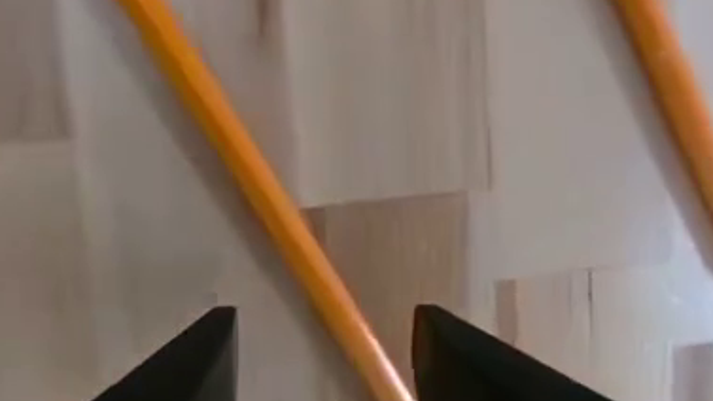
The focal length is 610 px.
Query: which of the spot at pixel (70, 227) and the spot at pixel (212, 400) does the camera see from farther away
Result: The spot at pixel (70, 227)
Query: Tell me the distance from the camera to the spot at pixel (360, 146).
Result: Approx. 13.6 centimeters
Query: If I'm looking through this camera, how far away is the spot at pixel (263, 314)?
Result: Approx. 13.4 centimeters
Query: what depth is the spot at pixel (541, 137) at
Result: Approx. 14.9 centimeters
